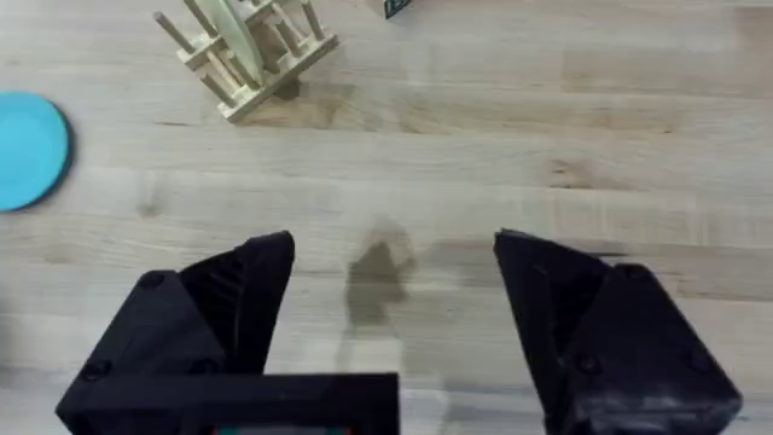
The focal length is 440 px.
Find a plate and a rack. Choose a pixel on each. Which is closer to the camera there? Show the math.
Plate: at (24, 152), depth ≈ 41.4 cm
Rack: at (242, 44), depth ≈ 33.3 cm
Compare the depths: 33.3 < 41.4
Closer to the camera: rack
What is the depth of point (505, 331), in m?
0.380
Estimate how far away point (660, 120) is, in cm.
40.4
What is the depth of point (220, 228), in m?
0.402
